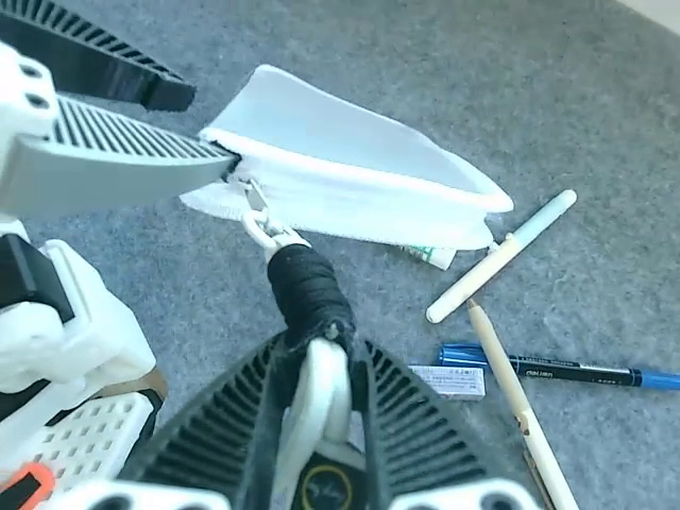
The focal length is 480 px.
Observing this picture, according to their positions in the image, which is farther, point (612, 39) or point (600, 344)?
point (612, 39)

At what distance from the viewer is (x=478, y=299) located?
0.309 m

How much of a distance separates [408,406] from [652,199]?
13.06 inches

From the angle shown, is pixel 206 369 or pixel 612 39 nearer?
pixel 206 369

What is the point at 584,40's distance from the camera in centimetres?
42.7

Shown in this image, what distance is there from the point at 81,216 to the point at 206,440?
11.88 inches

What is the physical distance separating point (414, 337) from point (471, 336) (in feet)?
0.115

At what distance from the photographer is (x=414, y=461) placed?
83 millimetres

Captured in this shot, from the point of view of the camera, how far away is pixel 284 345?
118mm

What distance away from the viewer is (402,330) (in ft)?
0.981

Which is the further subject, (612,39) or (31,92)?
(612,39)

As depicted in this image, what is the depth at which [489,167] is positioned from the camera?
0.359m

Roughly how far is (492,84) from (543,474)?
0.296 m

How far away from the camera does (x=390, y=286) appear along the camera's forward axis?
0.313 meters

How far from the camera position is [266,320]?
0.990 feet

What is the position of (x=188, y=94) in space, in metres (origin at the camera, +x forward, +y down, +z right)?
(0.180, -0.060, -0.061)

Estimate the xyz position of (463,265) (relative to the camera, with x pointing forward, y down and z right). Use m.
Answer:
(0.320, 0.006, 0.075)
